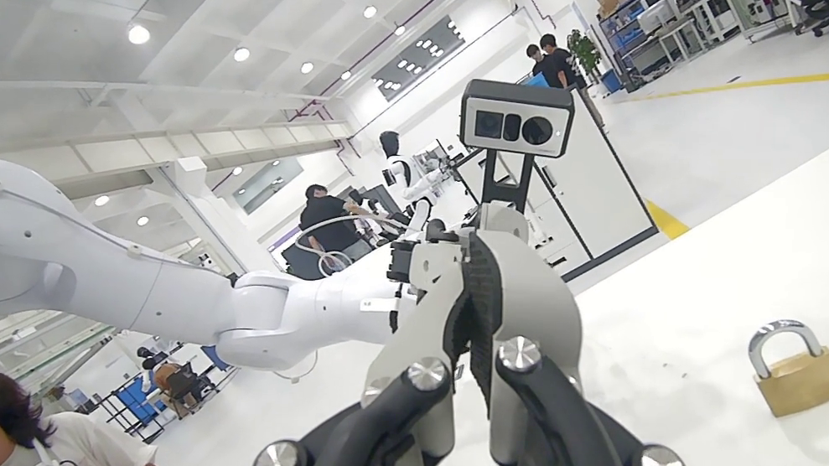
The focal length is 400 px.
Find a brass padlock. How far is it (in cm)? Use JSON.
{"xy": [799, 381], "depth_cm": 22.9}
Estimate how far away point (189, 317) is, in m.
0.449
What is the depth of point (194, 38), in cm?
462.3
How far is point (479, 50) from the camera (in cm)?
624.4
